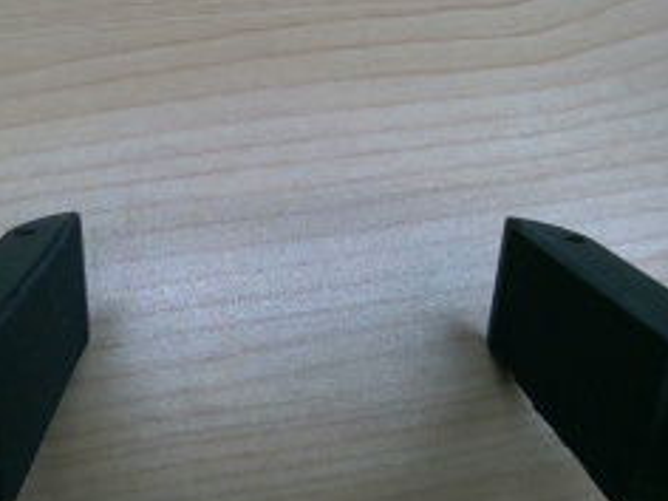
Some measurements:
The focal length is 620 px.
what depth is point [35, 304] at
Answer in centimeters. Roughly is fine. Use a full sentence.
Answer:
The range from the camera to point [35, 304] is 7 centimeters.
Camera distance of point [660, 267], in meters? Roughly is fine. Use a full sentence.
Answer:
Relative to the camera, point [660, 267] sits at a depth of 0.13 meters.
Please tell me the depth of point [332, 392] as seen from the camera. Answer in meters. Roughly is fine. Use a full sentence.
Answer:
Along the camera's viewing axis, point [332, 392] is 0.11 meters out.
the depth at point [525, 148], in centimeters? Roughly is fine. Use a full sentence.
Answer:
Seen from the camera, point [525, 148] lies at a depth of 13 centimeters.
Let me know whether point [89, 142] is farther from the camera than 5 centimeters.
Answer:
yep
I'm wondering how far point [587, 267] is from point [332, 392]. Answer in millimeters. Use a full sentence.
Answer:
The actual distance between point [332, 392] and point [587, 267] is close to 46 millimeters.
